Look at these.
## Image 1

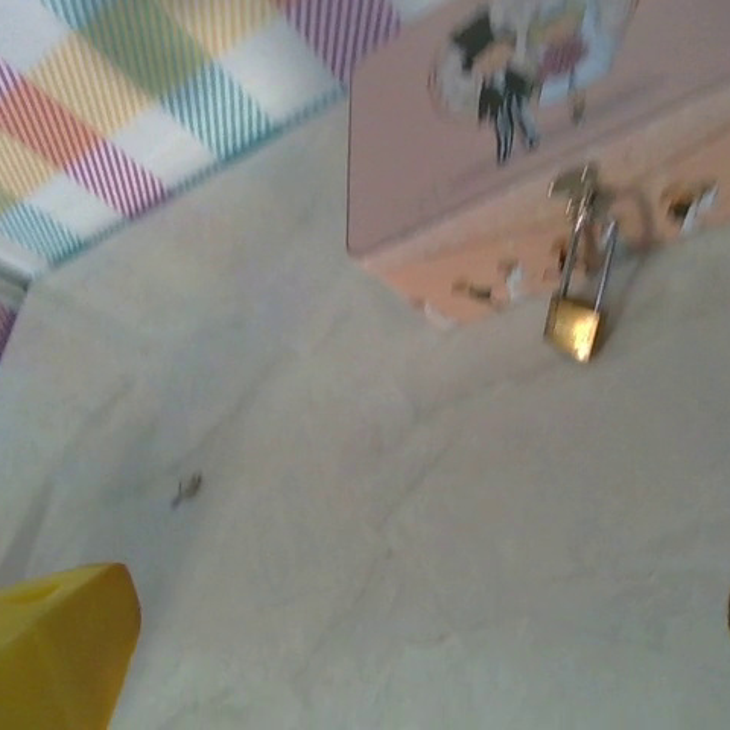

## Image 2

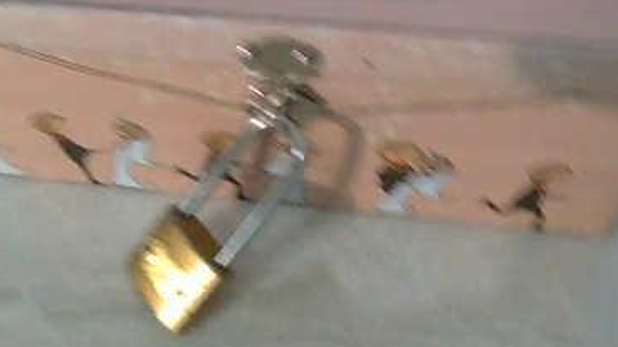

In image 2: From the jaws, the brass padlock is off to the left as seen in the photo.
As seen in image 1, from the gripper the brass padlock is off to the right.
